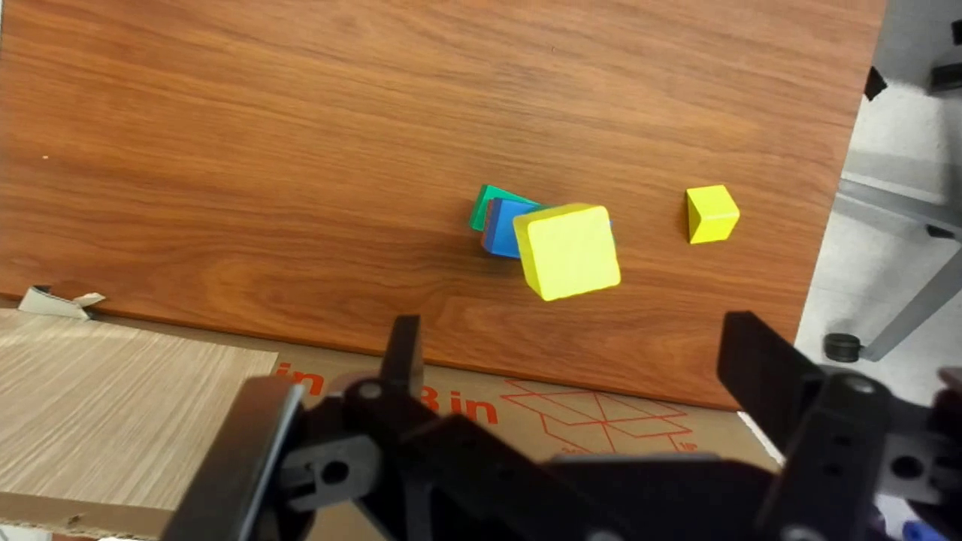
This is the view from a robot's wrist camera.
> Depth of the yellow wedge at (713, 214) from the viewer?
~394 mm
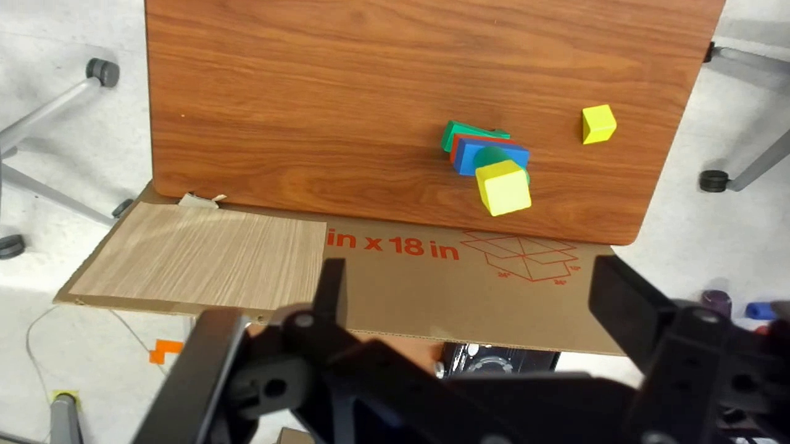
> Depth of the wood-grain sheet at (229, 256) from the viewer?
~481 mm
